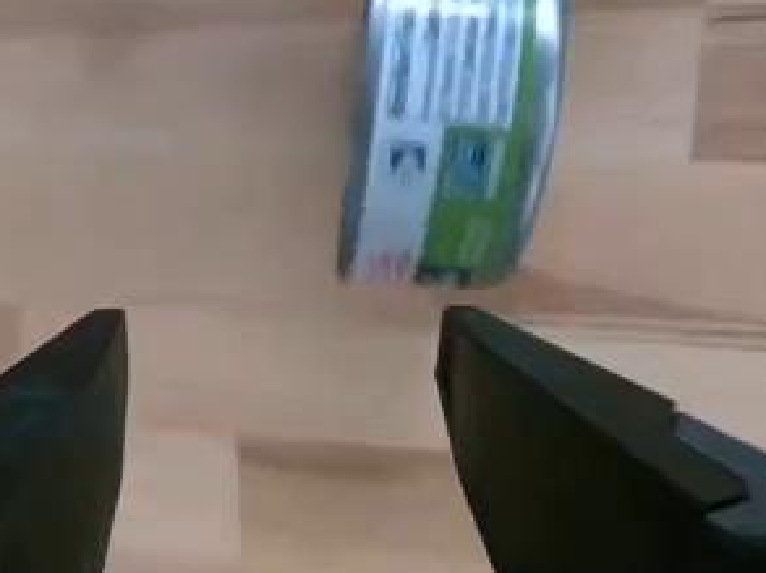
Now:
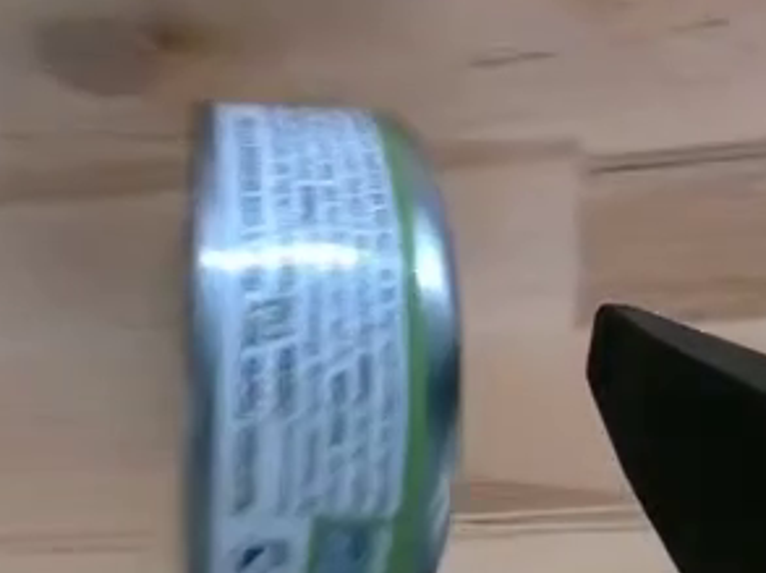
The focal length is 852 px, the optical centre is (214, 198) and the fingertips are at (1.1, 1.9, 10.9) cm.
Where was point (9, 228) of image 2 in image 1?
[219, 48]
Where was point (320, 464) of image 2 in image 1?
[455, 80]
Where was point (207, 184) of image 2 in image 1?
out of view
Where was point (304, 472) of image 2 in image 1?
[443, 84]
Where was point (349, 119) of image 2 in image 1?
out of view
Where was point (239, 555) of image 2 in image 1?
[389, 155]
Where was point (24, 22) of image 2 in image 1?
out of view
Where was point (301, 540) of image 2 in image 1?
[437, 144]
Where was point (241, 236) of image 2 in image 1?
out of view
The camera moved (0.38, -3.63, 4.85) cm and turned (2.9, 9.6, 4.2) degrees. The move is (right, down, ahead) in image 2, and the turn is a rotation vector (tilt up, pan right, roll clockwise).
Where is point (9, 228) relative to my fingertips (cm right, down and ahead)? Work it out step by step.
Same point in image 1: (219, 48)
Lens distortion: small
Corrected for the turn = (219, 48) rotated by (-2.9, -9.6, -4.2) degrees = (66, 96)
Parallax in y = 96 - 228 = -132 px
Pixels from centre = 96 - 198 = -102 px
Depth = (focal length · move down - pixels from centre · move ahead) / parallax = (852 · (-3.63) - (-102) · 4.85) / (-132) = (-3092.76 - (-494.7)) / (-132) = -2598.06 / (-132) = 19.7 cm
Right of the camera = (x - centre x) · depth / focal length = (9 - 214) · 19.7 / 852 = -4.7 cm
Down from the camera = (y - centre y) · depth / focal length = (228 - 198) · 19.7 / 852 = 0.7 cm
From the fingertips = (right, down, depth) - fingertips = (-4.7, 0.7, 19.7) - (1.1, 1.9, 10.9) = (-5.8, -1.2, 8.8) cm
Between the fingers? no
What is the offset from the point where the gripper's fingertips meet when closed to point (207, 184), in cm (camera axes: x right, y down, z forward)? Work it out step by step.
Same point in image 1: out of view, so can't triangulate
Estimated depth ≈ 11.8 cm
Right of the camera = (x - centre x) · depth / focal length = (207 - 214) · 11.8 / 852 = -0.1 cm
Down from the camera = (y - centre y) · depth / focal length = (184 - 198) · 11.8 / 852 = -0.2 cm
From the fingertips = (right, down, depth) - fingertips = (-0.1, -0.2, 11.8) - (1.1, 1.9, 10.9) = (-1.2, -2.1, 0.9) cm
Between the fingers? no
